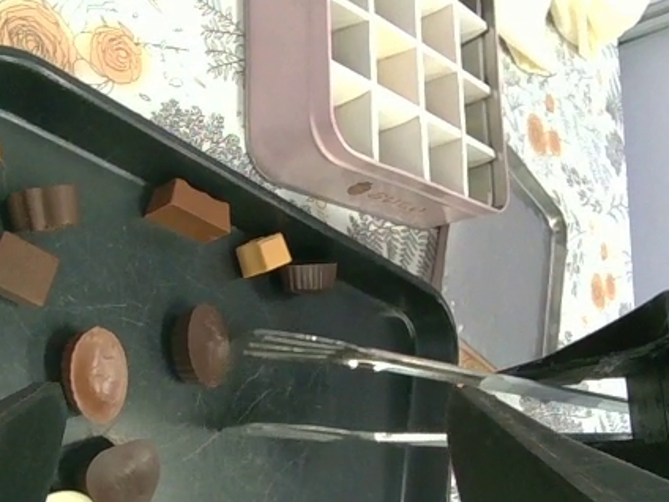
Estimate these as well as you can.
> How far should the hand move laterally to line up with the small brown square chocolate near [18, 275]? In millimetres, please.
Left 87 mm
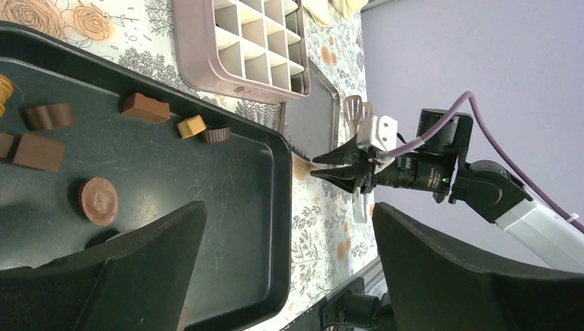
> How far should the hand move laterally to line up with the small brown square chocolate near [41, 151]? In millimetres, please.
Left 163 mm
